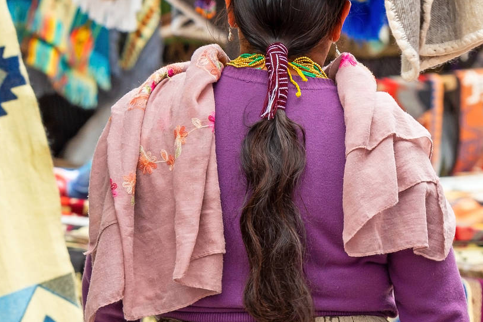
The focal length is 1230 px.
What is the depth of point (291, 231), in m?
1.687
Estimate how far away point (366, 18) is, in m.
2.695
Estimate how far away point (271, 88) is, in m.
1.729
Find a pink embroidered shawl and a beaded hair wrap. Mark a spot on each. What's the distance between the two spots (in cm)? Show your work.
Pink embroidered shawl: pixel (185, 187), depth ~ 172.4 cm
Beaded hair wrap: pixel (277, 80), depth ~ 172.9 cm
Gap in the image plane ~ 19.8 cm
Depth gap = 172.9 - 172.4 = 0.5 cm
Total distance = sqrt(gap in the image plane**2 + depth gap**2) = sqrt(19.8**2 + 0.5**2) = 19.8 cm
